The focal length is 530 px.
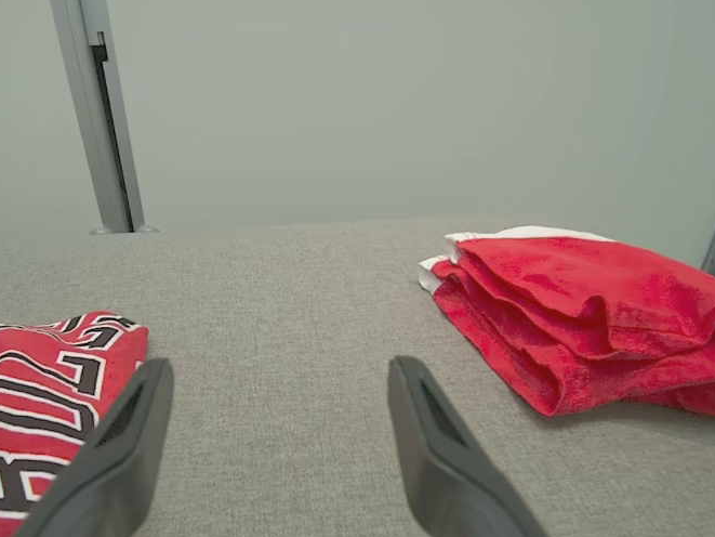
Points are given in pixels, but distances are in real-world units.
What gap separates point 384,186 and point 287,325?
0.533 m

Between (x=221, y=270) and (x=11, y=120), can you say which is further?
(x=11, y=120)

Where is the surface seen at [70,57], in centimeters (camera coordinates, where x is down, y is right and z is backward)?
(-27.5, -37.0, -65.1)

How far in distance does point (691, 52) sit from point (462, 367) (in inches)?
29.81

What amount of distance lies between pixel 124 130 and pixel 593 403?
26.19 inches

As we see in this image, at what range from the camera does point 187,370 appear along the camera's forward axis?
0.274m

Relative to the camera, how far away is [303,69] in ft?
2.361

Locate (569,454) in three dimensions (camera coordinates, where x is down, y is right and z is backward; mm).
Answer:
(83, 93, -253)

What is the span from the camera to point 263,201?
0.799 metres

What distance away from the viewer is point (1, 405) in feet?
0.582

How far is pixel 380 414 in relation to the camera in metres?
0.261

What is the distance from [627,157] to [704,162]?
135 mm

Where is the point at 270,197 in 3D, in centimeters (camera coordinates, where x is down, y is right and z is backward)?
(-10.5, -13.0, -79.8)

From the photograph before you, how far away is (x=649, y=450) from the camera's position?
26.0cm

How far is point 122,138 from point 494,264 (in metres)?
0.585

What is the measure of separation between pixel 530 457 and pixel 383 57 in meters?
0.610

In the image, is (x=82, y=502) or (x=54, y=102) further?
(x=54, y=102)

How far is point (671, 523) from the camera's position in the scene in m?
0.228

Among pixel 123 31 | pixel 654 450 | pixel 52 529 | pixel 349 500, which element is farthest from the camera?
pixel 123 31

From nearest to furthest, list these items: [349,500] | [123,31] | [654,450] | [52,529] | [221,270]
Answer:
[52,529] < [349,500] < [654,450] < [221,270] < [123,31]

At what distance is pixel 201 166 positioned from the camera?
0.754 metres

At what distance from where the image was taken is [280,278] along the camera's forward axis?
1.242 feet

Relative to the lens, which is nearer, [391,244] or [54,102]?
[391,244]
